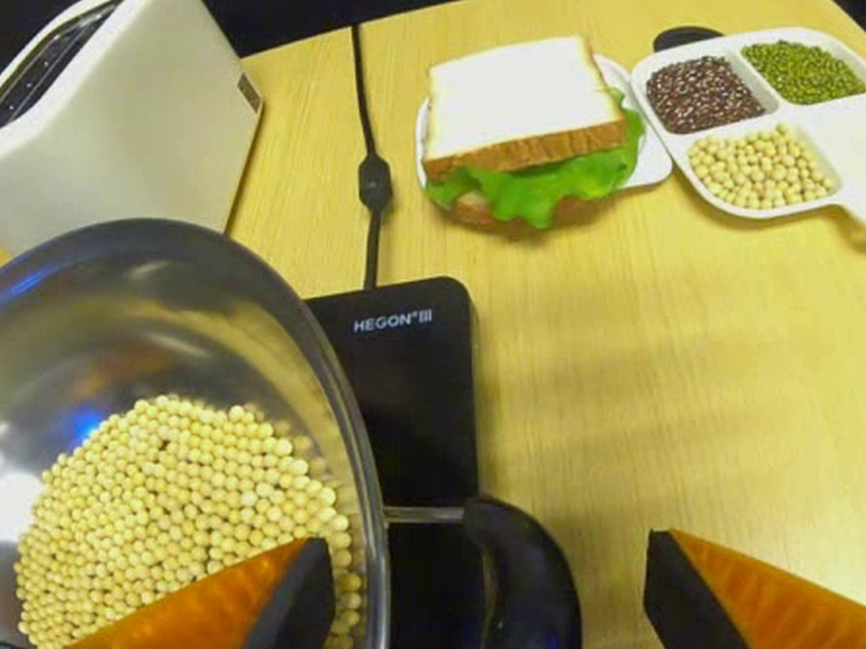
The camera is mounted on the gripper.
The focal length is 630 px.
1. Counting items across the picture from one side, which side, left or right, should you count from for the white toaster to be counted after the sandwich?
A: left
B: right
B: right
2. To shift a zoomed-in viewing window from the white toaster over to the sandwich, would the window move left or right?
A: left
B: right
B: right
